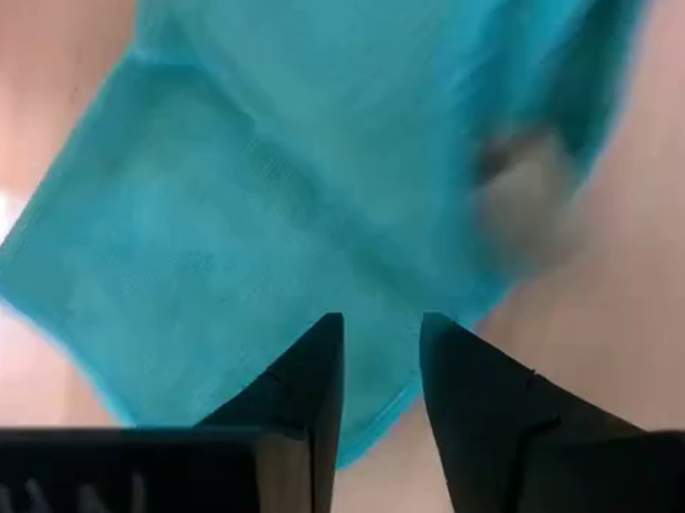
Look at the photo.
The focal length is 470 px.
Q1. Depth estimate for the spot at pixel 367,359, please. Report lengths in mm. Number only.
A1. 138

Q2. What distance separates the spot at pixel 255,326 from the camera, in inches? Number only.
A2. 5.9

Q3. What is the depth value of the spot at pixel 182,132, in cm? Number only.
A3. 16.0

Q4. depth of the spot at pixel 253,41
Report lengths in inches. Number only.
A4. 6.0

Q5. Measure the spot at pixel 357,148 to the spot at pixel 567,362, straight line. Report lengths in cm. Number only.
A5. 8.2

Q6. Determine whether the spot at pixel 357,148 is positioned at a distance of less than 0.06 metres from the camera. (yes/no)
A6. No

